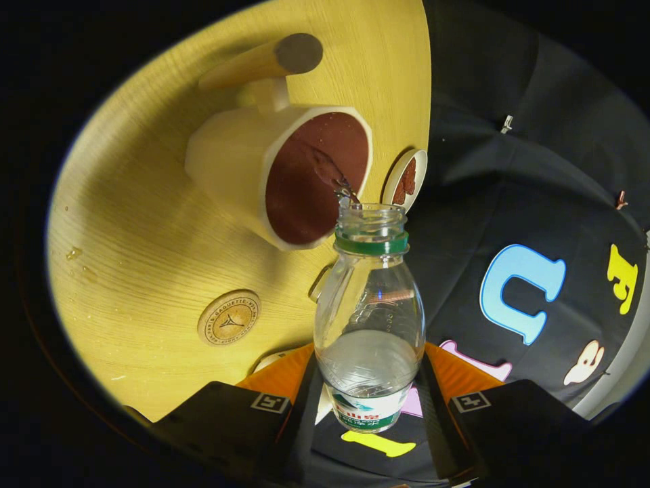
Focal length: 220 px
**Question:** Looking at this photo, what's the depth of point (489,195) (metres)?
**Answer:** 0.610 metres

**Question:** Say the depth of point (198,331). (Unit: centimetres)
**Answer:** 22.5 centimetres

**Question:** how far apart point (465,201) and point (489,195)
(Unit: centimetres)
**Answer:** 10.5 centimetres

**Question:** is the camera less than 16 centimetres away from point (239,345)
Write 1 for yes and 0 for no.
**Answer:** 0

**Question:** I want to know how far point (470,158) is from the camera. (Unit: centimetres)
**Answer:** 67.5 centimetres

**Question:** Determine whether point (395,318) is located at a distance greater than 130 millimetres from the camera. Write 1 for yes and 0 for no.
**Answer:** 0

